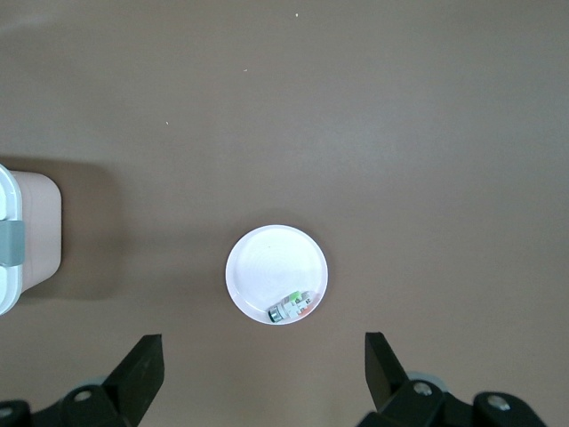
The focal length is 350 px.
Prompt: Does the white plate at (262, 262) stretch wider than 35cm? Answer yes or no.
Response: no

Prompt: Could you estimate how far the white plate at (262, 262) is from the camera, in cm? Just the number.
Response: 63

